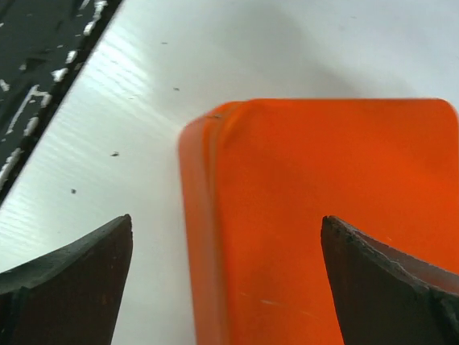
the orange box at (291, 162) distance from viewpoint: 0.183 m.
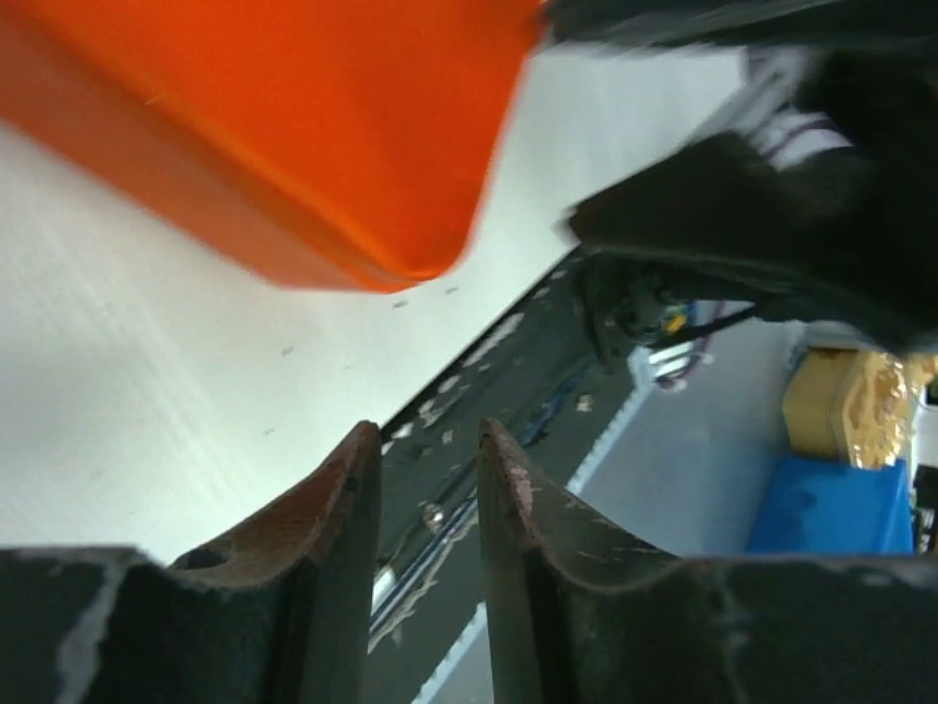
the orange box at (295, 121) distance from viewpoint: 0.150 m.
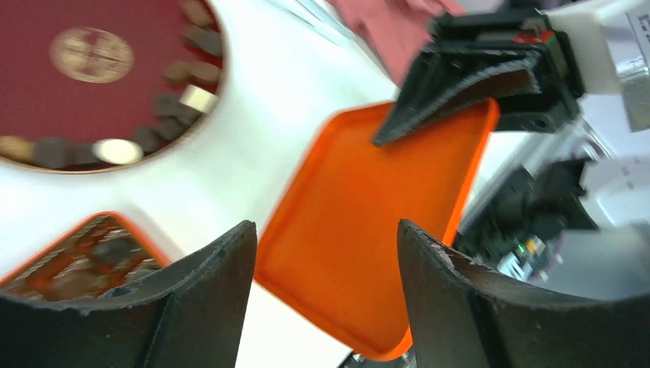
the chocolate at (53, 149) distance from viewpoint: 0.328 m.
